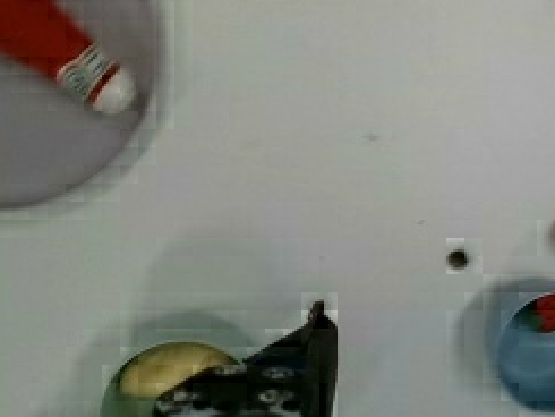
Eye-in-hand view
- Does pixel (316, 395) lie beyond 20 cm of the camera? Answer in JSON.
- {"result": false}
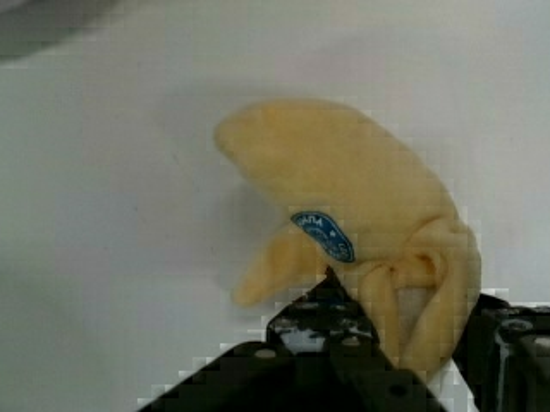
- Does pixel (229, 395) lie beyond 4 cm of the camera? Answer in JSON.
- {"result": true}
